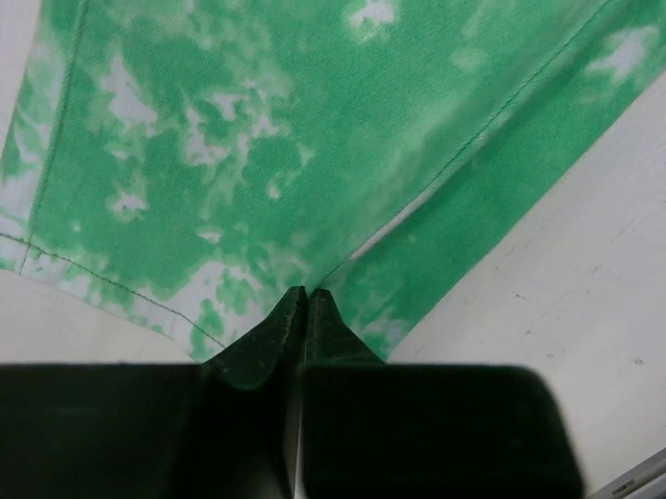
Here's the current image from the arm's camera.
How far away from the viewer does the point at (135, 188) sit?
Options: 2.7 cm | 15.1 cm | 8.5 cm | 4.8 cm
15.1 cm
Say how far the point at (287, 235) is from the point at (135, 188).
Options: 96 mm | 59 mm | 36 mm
59 mm
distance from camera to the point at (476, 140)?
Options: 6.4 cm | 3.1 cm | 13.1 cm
13.1 cm
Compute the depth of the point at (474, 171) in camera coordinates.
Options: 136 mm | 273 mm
136 mm
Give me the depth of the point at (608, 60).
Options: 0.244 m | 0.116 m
0.116 m
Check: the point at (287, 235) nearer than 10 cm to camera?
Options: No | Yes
No
